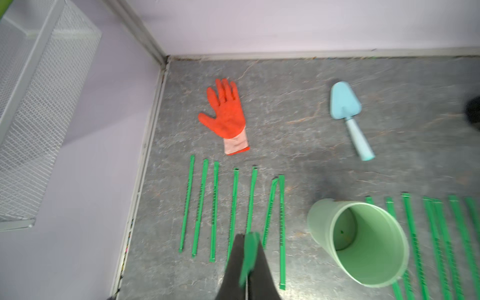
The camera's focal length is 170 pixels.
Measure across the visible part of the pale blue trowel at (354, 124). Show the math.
Actual span ≈ 19.4 cm
Edge pixels: (332, 87), (374, 157)
Span in pixels = √((374 − 332)² + (157 − 87)²) = 82 px
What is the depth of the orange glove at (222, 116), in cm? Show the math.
Actual span ≈ 12.5 cm
Edge pixels: (201, 122), (242, 112)
Span in pixels = √((242 − 201)² + (122 − 112)²) = 42 px
Depth = focal length × actual span / span in pixels = 170 × 12.5 / 42 = 50.6 cm
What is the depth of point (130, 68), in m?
0.504
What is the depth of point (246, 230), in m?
0.418
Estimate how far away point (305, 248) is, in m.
0.395
